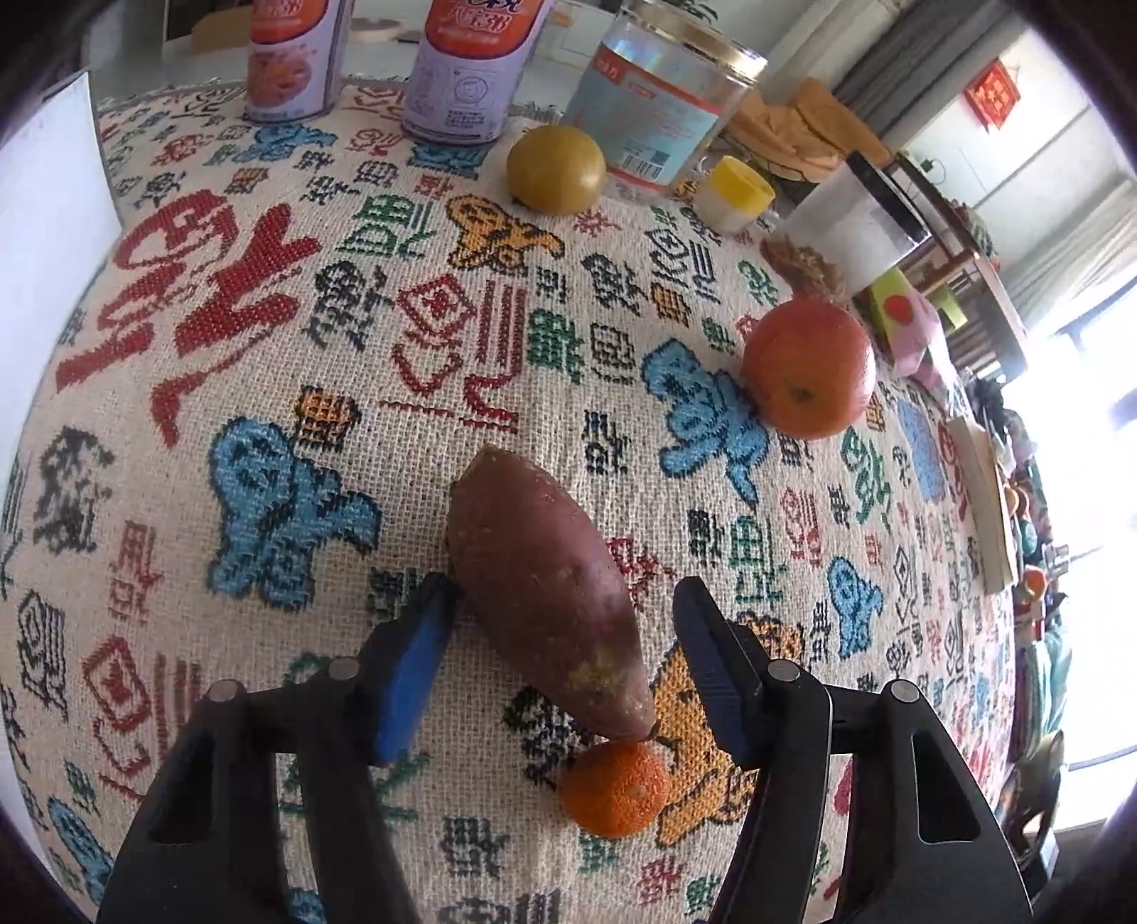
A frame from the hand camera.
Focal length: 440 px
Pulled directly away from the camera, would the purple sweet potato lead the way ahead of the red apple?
no
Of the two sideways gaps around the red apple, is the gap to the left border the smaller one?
no
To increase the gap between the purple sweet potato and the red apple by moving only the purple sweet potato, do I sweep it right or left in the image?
left
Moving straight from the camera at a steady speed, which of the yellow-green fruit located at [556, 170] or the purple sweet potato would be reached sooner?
the purple sweet potato
